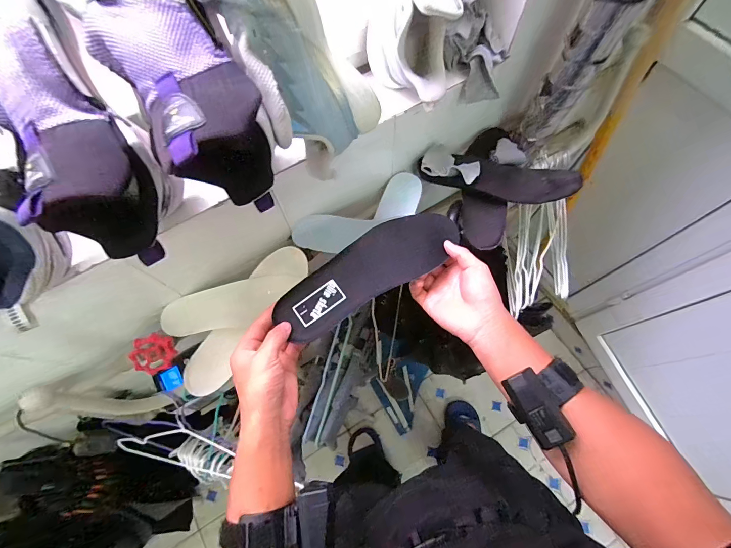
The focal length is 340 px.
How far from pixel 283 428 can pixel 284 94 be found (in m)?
0.34

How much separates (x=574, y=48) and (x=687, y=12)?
32.3cm

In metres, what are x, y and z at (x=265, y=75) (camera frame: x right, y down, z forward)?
(-0.090, -0.178, 0.305)

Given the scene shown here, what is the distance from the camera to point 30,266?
12.04 inches

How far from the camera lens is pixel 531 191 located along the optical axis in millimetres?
551

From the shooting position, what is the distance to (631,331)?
1.06 metres

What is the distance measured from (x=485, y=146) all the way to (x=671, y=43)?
0.39m

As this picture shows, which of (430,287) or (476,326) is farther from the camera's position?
(430,287)

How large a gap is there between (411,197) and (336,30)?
0.853ft

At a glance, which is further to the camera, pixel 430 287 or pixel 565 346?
pixel 565 346

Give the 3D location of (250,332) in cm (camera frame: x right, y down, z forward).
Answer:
(-13.3, 6.8, 39.5)

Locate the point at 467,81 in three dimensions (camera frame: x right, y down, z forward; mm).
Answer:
(147, -279, 492)

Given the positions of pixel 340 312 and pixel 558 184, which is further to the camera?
pixel 558 184

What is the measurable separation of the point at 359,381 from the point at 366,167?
19.60 inches

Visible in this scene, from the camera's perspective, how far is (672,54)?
639 mm

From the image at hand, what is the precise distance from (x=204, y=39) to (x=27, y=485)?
80.6 centimetres

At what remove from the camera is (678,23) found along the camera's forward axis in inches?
23.64

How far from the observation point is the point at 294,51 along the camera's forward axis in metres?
0.31

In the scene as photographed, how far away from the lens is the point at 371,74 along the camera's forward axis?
0.48 m

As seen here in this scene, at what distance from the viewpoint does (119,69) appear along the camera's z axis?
10.97 inches

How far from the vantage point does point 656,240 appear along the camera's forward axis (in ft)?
2.96

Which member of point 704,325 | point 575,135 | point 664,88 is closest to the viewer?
point 664,88

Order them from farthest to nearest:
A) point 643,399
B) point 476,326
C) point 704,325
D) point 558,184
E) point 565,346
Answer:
point 565,346 → point 643,399 → point 704,325 → point 558,184 → point 476,326
